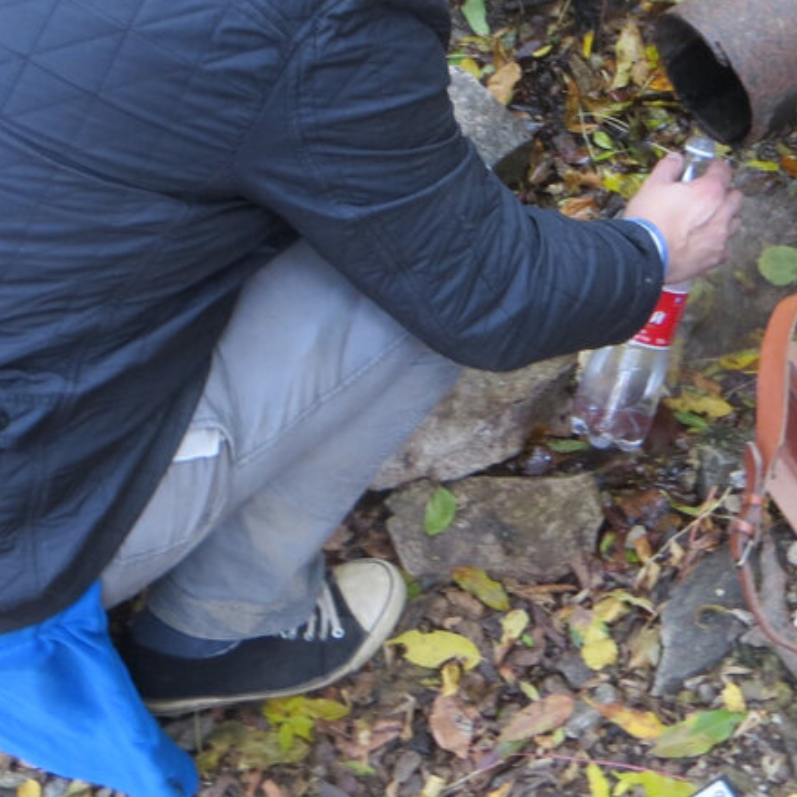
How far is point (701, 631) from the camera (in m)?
2.639
